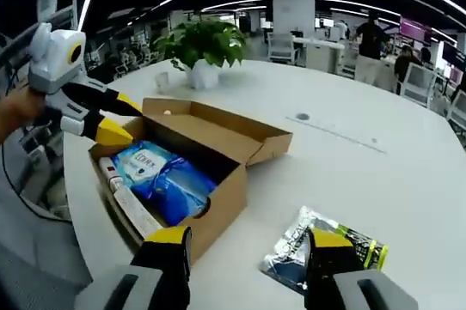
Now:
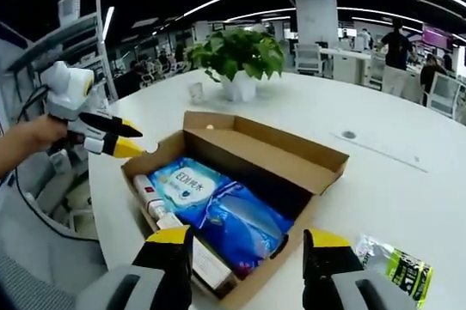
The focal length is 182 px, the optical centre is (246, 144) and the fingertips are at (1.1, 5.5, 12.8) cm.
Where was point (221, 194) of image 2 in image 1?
[168, 169]
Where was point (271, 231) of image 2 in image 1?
[202, 197]
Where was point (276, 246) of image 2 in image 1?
[202, 208]
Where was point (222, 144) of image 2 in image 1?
[174, 127]
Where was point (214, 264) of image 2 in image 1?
[151, 223]
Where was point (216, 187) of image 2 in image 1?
[165, 163]
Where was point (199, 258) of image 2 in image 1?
[142, 220]
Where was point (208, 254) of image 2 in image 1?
[149, 217]
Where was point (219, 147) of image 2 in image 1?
[171, 129]
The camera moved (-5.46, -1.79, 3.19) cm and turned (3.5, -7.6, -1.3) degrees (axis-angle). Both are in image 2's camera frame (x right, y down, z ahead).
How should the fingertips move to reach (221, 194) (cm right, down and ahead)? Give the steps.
Same point in image 1: (168, 169)
Lens distortion: too large to triangulate
Depth by eye: about 25.3 cm
Right of the camera: about -3.6 cm
Down from the camera: about 7.2 cm
Offset = (right, down, depth) - fingertips = (-3.6, 7.2, 25.3) - (1.1, 5.5, 12.8) = (-4.7, 1.7, 12.5) cm
Is that point where the fingertips would close? no
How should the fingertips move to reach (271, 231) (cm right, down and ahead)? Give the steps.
Same point in image 1: (202, 197)
Lens distortion: too large to triangulate
Depth by eye: about 19.1 cm
Right of the camera: about 2.8 cm
Down from the camera: about 10.0 cm
Offset = (right, down, depth) - fingertips = (2.8, 10.0, 19.1) - (1.1, 5.5, 12.8) = (1.7, 4.5, 6.3) cm
Is that point where the fingertips would close? no
